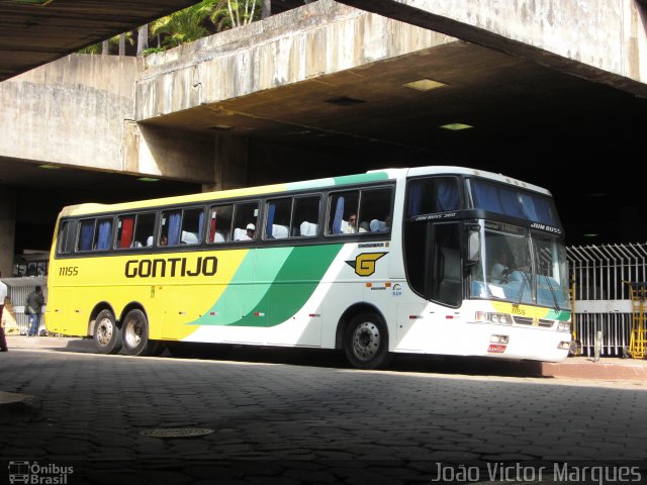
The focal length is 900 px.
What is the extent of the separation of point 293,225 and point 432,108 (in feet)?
21.3

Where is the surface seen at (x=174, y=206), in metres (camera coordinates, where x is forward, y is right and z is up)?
(20.42, -3.39, 0.82)

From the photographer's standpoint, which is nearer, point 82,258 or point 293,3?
point 82,258

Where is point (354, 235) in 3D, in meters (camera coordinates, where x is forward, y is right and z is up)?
(16.64, 0.57, 0.12)

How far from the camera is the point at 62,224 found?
77.3 ft

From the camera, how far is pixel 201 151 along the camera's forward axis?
88.8ft

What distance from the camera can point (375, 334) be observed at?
52.6 feet

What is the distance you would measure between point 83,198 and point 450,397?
29.7 m

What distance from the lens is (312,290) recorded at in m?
17.2

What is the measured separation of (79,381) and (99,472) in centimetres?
692

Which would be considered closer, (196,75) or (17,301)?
(196,75)

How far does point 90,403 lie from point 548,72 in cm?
1284

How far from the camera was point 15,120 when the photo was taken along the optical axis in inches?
938

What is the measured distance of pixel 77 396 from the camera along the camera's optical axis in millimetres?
10195

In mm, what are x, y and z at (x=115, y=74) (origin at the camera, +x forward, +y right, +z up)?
(25422, -5884, 4768)

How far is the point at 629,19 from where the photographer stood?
16.2m

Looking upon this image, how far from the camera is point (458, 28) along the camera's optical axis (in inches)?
512

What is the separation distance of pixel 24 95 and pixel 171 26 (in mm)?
19731

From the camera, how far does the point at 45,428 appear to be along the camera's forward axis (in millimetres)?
7562

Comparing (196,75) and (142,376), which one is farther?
(196,75)

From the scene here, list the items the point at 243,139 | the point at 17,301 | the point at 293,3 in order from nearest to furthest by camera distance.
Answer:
the point at 243,139, the point at 17,301, the point at 293,3

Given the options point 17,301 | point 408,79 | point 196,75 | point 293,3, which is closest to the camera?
point 408,79

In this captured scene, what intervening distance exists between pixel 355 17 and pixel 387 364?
7623 mm
